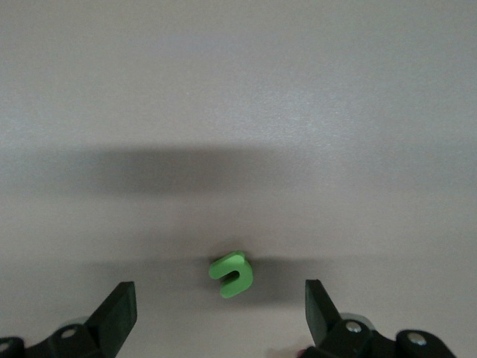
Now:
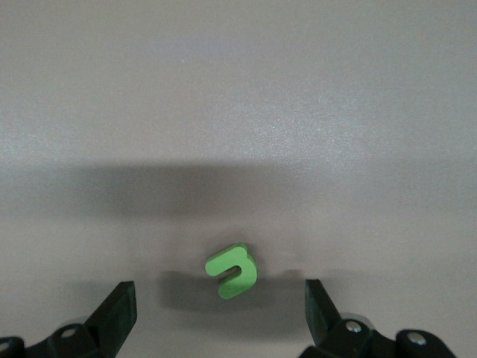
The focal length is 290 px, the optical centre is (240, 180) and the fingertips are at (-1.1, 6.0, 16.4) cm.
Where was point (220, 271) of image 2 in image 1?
[220, 276]
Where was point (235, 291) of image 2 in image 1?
[235, 292]
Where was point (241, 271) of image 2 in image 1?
[239, 275]
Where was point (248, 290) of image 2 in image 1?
[245, 290]
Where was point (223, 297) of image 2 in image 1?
[223, 296]
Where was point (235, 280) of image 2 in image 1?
[234, 282]
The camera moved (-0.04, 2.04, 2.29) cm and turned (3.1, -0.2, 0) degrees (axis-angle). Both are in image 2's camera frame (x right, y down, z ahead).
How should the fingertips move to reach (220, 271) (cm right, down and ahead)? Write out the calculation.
Match in image 1: (220, 276)
Lens distortion: small
Corrected for the turn = (220, 276) rotated by (-3.1, 0.2, 0) degrees = (221, 294)
Disparity in y = 294 − 271 = 23 px
Pixels from centre = 294 − 180 = 114 px
Depth = (focal length × move down − pixels from centre × move ahead) / disparity = (290 × 2.04 − 114 × 2.29) / 23 = (591.6 − 261.06) / 23 = 330.54 / 23 = 14.4 cm
Right of the camera = (x − centre x) × depth / focal length = (220 − 240) × 14.4 / 290 = -1.0 cm
Down from the camera = (y − centre y) × depth / focal length = (271 − 180) × 14.4 / 290 = 4.5 cm
From the fingertips = (right, down, depth) − fingertips = (-1.0, 4.5, 14.4) − (-1.1, 6.0, 16.4) = (0.1, -1.5, -2.0) cm
Would the fingertips close on that exact spot? maybe
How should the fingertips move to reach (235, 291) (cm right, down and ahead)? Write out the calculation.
Match in image 1: (235, 292)
Lens distortion: small
Corrected for the turn = (235, 292) rotated by (-3.1, 0.2, 0) degrees = (236, 310)
Disparity in y = 310 − 291 = 19 px
Pixels from centre = 310 − 180 = 130 px
Depth = (focal length × move down − pixels from centre × move ahead) / disparity = (290 × 2.04 − 130 × 2.29) / 19 = (591.6 − 297.7) / 19 = 293.9 / 19 = 15.5 cm
Right of the camera = (x − centre x) × depth / focal length = (235 − 240) × 15.5 / 290 = -0.3 cm
Down from the camera = (y − centre y) × depth / focal length = (291 − 180) × 15.5 / 290 = 5.9 cm
From the fingertips = (right, down, depth) − fingertips = (-0.3, 5.9, 15.5) − (-1.1, 6.0, 16.4) = (0.8, -0.1, -0.9) cm
Would the fingertips close on that exact spot? yes
